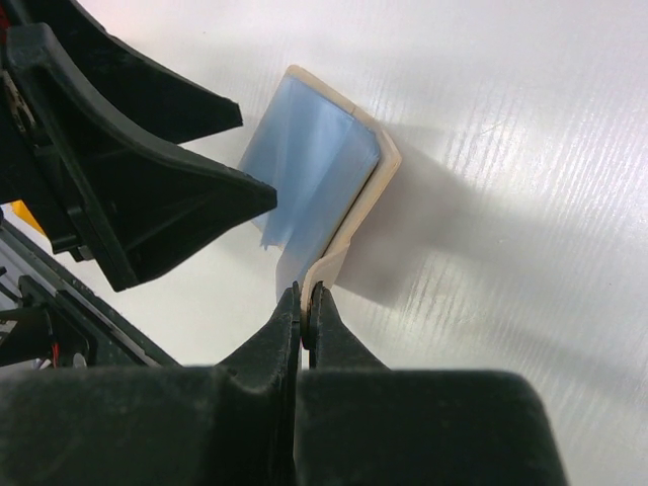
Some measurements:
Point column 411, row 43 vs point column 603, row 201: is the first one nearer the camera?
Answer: No
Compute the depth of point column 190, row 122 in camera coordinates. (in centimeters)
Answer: 23.5 cm
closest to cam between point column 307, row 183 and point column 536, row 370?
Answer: Point column 536, row 370
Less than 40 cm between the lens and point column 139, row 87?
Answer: Yes
